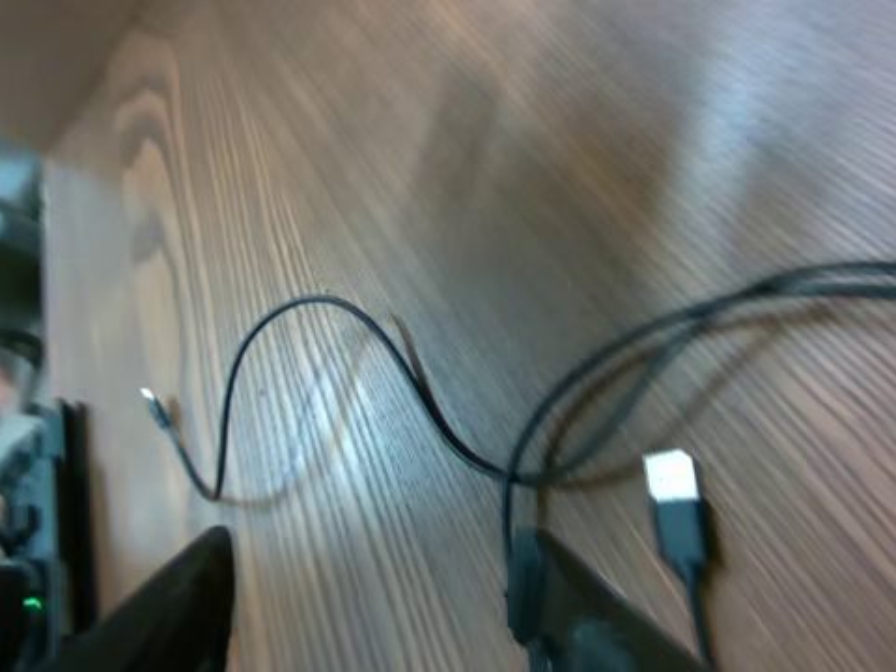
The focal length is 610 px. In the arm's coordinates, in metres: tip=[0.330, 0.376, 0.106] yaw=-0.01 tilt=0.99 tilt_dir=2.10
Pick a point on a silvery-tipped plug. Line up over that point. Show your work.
Silvery-tipped plug: pixel (672, 495)
Spot straight below the gripper: (622, 562)
Offset right in the picture ≈ 0.019 m
Offset up in the picture ≈ 0.018 m
Picture right, in the arm's axes = (cos(yaw), sin(yaw)) = (cos(-0.01), sin(-0.01)) = (1.000, -0.010)
Picture up, in the arm's axes = (-sin(yaw), cos(yaw)) = (0.010, 1.000)
Move = offset right * picture right + offset up * picture up = 0.019 * (1.000, -0.010) + 0.018 * (0.010, 1.000) = (0.019, 0.018) m
Target = tip + move = (0.330, 0.376) + (0.019, 0.018) = (0.349, 0.394) m
Length of the move = sqrt(0.019^2 + 0.018^2) = 0.026 m
Lined up to begin with (within 0.02 m)? 0.026 >= 0.02, so no
